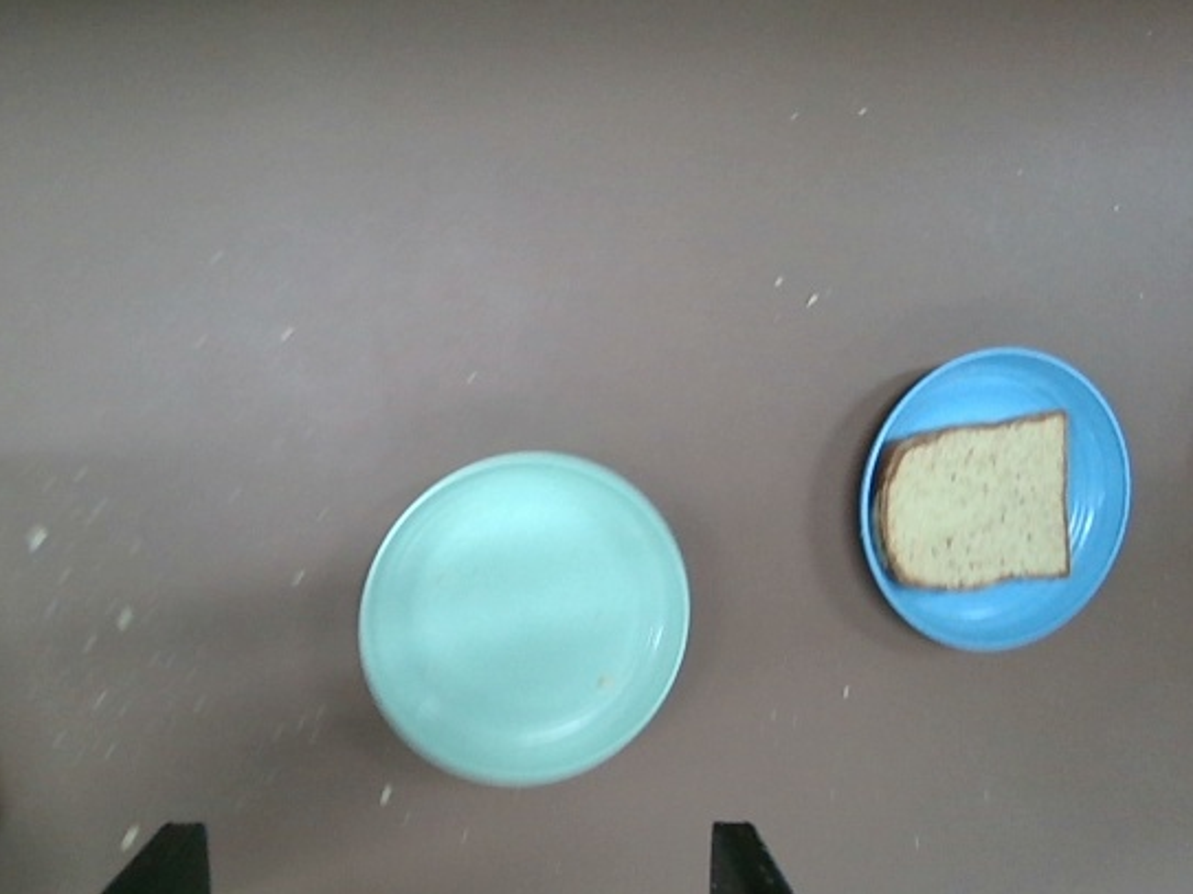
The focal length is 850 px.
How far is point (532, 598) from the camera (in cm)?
52.6
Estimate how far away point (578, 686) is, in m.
0.536
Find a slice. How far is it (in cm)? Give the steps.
Position in the image: (972, 504)
Endpoints: (966, 427), (988, 584)
Size in the image = sqrt((988 - 966)^2 + (584 - 427)^2) = 159 px
Physical size ≈ 10.5 cm
Distance from the camera = focal length * physical size / size in the image = 850 * 10.5 / 159 = 56.1 cm
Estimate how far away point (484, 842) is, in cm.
54.2
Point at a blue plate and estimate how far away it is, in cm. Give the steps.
Position in the image: (996, 383)
Endpoints: (996, 350), (996, 649)
Size in the image = 649 - 350 = 299 px
Physical size ≈ 19.8 cm
Distance from the camera = focal length * physical size / size in the image = 850 * 19.8 / 299 = 56.3 cm
